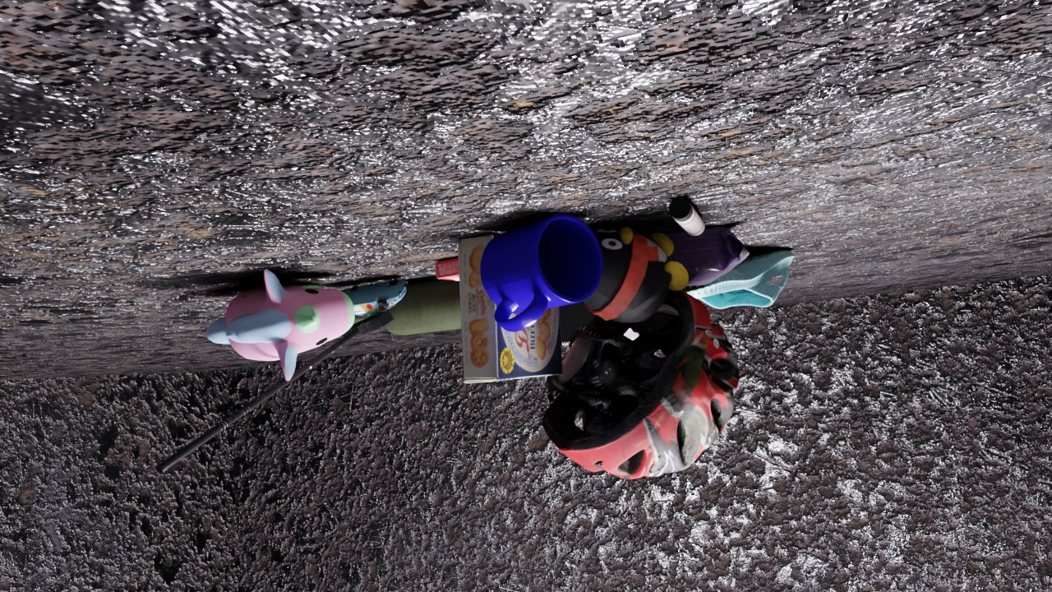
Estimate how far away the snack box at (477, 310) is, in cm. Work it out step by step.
Edges: (490, 235), (490, 382)
Real span across the view ~ 15.4 cm
Span in the image = 382 - 235 = 147 px
Focal length ~ 750 px
Distance from the camera = focal length * real span / span in the image = 750 * 15.4 / 147 = 78.6 cm
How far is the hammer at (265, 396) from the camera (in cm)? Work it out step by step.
Edges: (157, 467), (389, 313)
Real span across the view ~ 32.2 cm
Span in the image = sqrt((389 - 157)**2 + (467 - 313)**2) = 278 px
Distance from the camera = focal length * real span / span in the image = 750 * 32.2 / 278 = 86.9 cm
